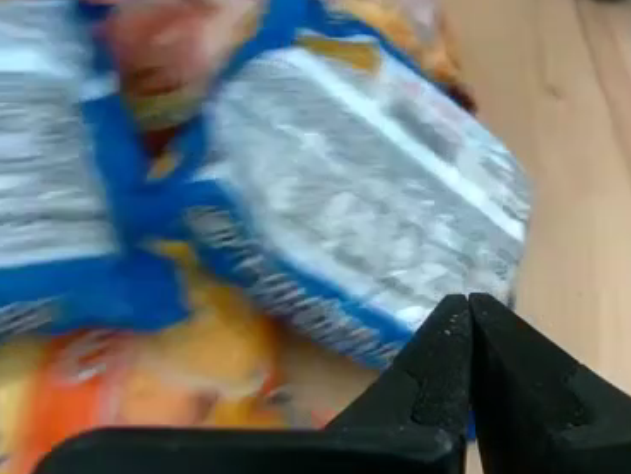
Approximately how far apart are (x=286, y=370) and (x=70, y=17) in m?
0.127

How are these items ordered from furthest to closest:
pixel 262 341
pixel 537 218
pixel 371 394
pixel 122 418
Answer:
pixel 537 218 > pixel 262 341 > pixel 122 418 > pixel 371 394

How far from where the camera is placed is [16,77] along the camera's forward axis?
157 mm

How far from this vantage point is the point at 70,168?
0.151 m

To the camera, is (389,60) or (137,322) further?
(389,60)

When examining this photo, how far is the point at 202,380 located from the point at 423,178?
9.2 cm

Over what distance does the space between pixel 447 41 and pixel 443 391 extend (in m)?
0.187

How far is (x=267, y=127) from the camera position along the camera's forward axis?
160 millimetres

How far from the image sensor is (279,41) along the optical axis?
0.180 m

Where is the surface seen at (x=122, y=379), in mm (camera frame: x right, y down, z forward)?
(-47, 35, 148)

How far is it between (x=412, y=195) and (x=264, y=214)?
5.3cm

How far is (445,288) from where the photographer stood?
0.179 metres

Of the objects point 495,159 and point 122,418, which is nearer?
point 122,418

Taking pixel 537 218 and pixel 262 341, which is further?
pixel 537 218

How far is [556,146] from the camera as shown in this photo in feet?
0.862

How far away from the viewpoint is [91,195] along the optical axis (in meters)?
0.151

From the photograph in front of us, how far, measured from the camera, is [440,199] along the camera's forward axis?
186 millimetres

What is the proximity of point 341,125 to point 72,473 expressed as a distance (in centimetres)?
14.4

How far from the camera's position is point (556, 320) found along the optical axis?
0.212m

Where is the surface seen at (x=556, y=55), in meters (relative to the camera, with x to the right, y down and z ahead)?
(0.140, -0.106, 0.300)

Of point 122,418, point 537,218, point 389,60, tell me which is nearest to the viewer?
point 122,418

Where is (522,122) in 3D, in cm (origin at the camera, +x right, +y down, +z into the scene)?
(10.6, -5.9, 26.8)

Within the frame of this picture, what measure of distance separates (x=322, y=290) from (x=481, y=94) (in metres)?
0.167
